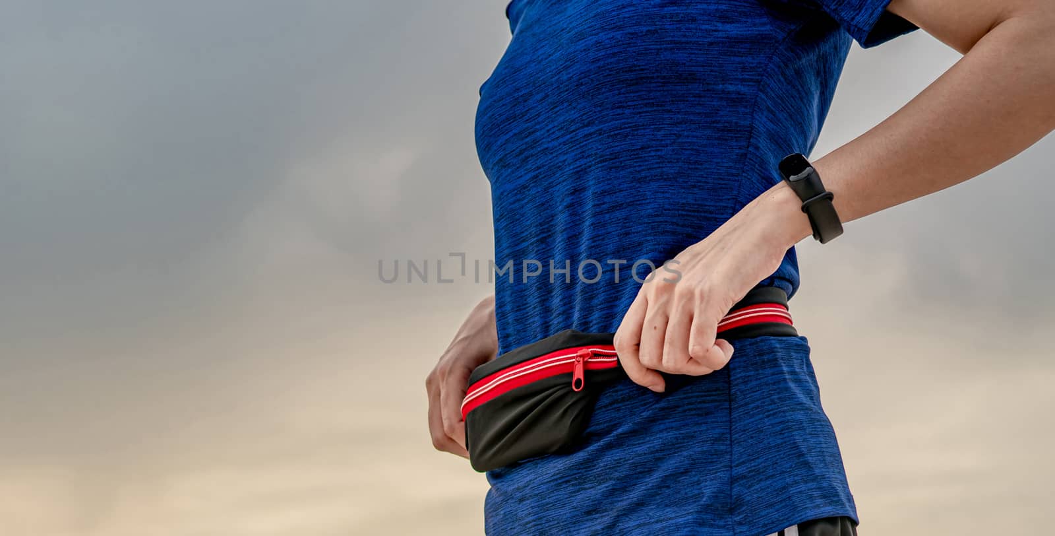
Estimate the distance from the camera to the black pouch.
It's 84.2 cm away.
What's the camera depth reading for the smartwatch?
79.1 cm, roughly.
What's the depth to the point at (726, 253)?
It's roughly 79.0 cm from the lens.
